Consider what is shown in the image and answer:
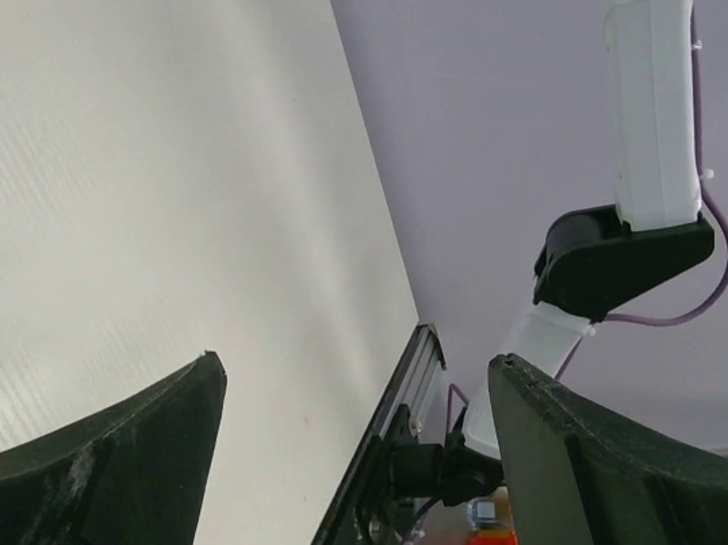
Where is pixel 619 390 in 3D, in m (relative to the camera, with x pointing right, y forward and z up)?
(0.411, 0.828, -0.190)

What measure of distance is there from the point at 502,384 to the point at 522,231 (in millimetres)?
682

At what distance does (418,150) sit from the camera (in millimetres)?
787

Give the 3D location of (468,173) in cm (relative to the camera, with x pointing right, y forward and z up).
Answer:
(15.4, 77.6, 14.3)

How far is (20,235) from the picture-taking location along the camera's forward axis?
0.877 ft

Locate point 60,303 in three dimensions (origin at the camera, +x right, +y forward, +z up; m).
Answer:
(-0.158, 0.280, -0.016)

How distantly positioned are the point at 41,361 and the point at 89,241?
73mm

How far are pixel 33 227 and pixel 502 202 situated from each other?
62.9cm

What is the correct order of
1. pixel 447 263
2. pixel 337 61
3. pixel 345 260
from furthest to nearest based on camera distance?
pixel 447 263 → pixel 337 61 → pixel 345 260

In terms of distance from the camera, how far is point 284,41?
56.9 centimetres

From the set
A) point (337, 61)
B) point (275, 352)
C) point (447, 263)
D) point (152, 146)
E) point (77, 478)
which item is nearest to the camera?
point (77, 478)

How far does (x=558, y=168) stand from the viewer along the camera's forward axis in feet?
2.399

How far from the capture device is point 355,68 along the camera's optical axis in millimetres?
771

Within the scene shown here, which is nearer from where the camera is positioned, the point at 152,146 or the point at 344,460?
the point at 152,146

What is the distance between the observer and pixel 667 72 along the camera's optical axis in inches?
14.09

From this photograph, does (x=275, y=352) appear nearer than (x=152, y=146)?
No

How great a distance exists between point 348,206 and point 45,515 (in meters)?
0.598

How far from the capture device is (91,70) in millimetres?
326

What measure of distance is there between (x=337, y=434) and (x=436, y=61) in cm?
51.1

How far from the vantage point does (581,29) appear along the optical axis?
26.05 inches

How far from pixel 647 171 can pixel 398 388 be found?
431 millimetres

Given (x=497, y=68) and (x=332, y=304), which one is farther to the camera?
(x=497, y=68)

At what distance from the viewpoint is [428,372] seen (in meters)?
0.838
